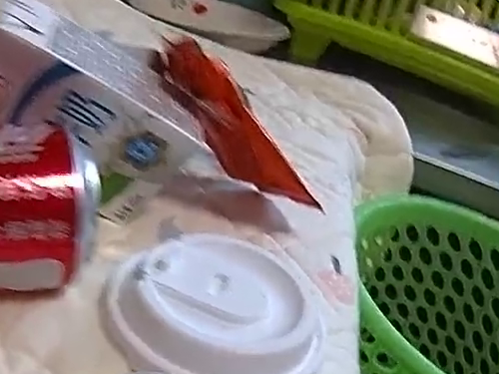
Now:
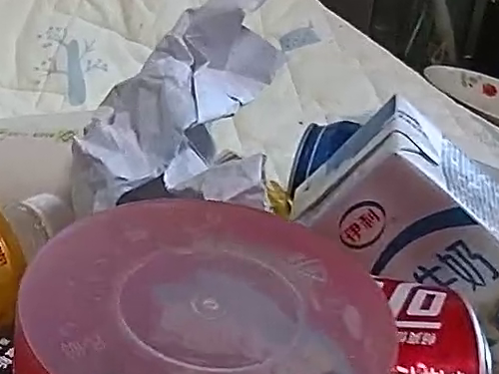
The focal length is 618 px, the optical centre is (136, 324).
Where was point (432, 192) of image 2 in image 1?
[36, 54]
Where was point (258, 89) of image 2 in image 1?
out of view
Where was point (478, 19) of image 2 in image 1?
out of view
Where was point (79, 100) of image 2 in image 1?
out of view
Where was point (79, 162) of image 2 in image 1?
out of view
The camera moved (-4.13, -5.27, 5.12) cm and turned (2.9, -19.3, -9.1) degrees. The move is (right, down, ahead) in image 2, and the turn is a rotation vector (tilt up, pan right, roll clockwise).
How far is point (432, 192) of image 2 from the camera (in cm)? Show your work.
Same point in image 1: (36, 54)
Lens distortion: too large to triangulate
Estimated depth: about 18.1 cm
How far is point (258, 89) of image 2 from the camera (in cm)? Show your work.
Same point in image 1: out of view, so can't triangulate
Estimated depth: about 20.8 cm
